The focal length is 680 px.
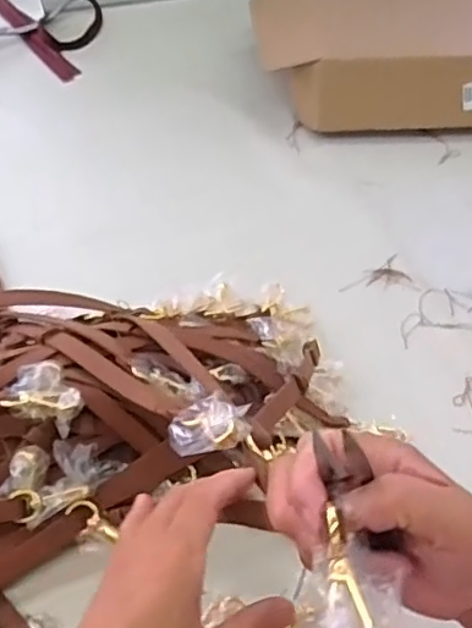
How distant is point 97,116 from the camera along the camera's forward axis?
94.6cm

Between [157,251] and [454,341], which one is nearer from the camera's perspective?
[454,341]

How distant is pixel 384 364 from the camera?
593mm

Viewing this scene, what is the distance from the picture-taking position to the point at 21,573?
48.1 centimetres

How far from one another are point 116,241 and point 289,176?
8.12 inches

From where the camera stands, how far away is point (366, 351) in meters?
0.604

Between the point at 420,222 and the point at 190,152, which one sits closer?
the point at 420,222

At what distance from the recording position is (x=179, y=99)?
0.939m

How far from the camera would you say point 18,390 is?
501 mm

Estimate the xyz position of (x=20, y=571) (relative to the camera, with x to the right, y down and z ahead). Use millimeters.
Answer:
(-152, 182, 477)

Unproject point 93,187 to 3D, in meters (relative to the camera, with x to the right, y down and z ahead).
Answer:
(-0.167, -0.147, 0.832)

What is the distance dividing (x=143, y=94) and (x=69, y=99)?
102mm

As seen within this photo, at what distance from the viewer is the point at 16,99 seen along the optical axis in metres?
0.979

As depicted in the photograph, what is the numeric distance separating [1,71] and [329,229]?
572 millimetres

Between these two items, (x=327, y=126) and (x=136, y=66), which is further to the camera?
(x=136, y=66)

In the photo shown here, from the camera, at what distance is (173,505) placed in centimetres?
34.3

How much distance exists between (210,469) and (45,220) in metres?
0.412

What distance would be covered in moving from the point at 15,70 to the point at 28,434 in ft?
2.250

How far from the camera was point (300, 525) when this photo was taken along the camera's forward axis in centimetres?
29.2

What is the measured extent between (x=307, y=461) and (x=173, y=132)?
672 mm

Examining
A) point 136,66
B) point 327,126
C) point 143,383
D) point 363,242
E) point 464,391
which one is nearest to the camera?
point 143,383

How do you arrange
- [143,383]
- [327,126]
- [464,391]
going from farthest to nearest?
[327,126] > [464,391] > [143,383]

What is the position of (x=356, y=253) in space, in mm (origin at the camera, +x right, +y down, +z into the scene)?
(122, -61, 688)
